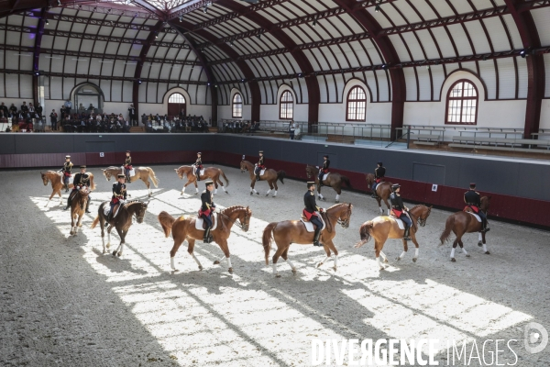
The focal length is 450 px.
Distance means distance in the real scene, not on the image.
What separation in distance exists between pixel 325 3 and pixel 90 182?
16361mm

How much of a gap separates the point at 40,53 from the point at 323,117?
74.1ft

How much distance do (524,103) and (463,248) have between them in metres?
12.6

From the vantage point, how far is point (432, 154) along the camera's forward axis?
20.2 m

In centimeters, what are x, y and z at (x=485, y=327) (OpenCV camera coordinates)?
(377, 257, 810)

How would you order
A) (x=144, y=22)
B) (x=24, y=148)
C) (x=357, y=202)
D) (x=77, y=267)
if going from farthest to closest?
(x=144, y=22) > (x=24, y=148) > (x=357, y=202) > (x=77, y=267)

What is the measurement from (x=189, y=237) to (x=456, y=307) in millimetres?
6094

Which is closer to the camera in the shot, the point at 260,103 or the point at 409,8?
the point at 409,8

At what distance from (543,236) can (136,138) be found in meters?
27.0

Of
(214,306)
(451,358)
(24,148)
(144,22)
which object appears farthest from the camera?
(144,22)

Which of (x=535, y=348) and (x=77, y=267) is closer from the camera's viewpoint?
(x=535, y=348)

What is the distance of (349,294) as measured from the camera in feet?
31.6

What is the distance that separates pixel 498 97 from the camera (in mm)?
22703

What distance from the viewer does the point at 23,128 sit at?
30.0 meters

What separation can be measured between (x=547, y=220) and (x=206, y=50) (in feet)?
104

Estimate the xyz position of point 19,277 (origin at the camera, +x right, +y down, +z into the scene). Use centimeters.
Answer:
(-574, 211, 1015)

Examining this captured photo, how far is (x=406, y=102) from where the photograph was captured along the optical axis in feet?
90.2

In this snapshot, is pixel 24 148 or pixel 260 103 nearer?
pixel 24 148

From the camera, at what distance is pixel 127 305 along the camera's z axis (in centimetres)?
883

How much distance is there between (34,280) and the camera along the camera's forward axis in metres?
10.0

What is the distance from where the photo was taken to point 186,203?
19.6 m

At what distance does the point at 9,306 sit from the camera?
8.58m

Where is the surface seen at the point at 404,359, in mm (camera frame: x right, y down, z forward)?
(2004, 2712, 6977)
